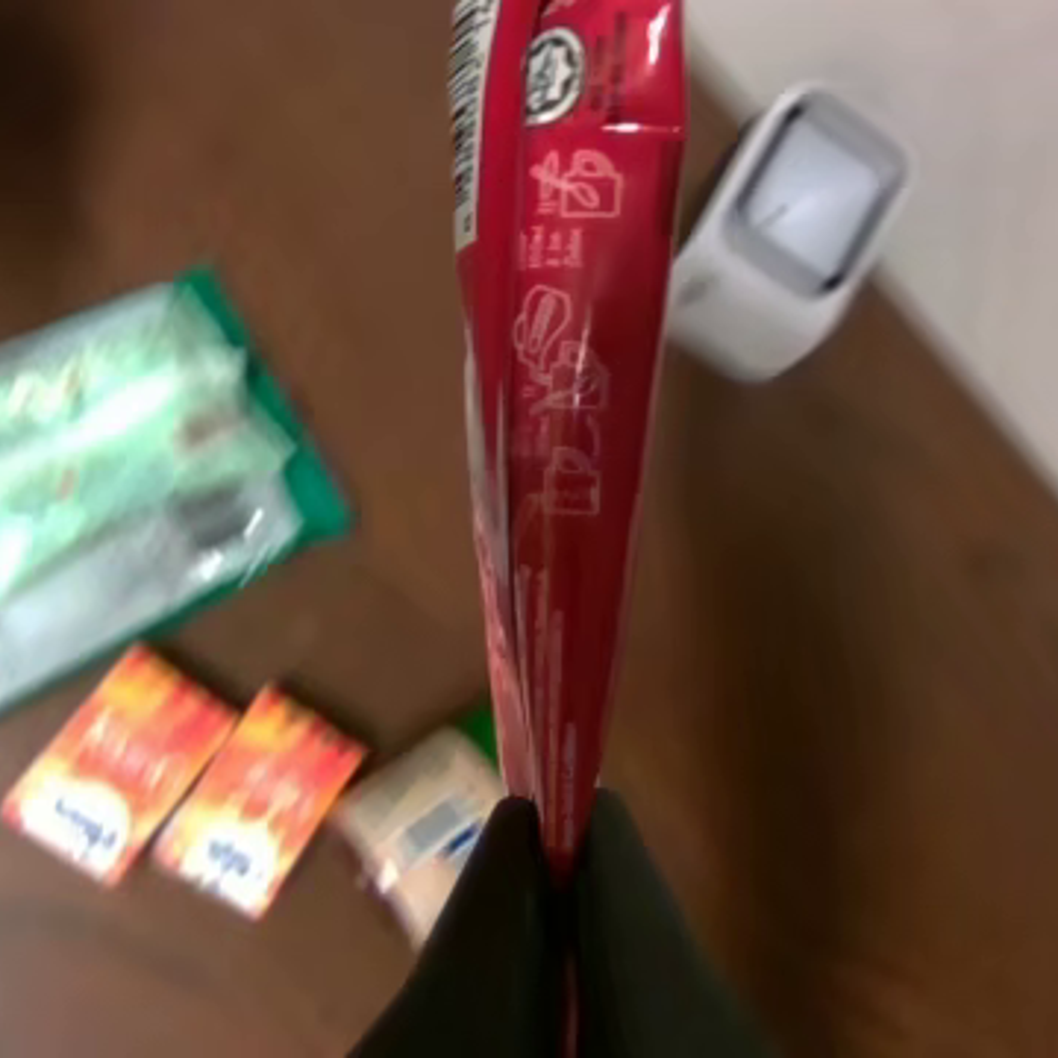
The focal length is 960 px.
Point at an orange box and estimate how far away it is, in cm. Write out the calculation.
Location: (110, 777)
Endpoints: (64, 724), (172, 806)
Apparent size = √((172 - 64)² + (806 - 724)²) = 136 px
True size ≈ 5.1 cm
Distance = focal length · true size / apparent size = 960 · 5.1 / 136 = 36.0 cm
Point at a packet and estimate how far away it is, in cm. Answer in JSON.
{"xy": [565, 69], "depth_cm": 8.0}
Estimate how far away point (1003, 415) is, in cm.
60.6
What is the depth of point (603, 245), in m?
0.080
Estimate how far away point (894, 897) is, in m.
0.509
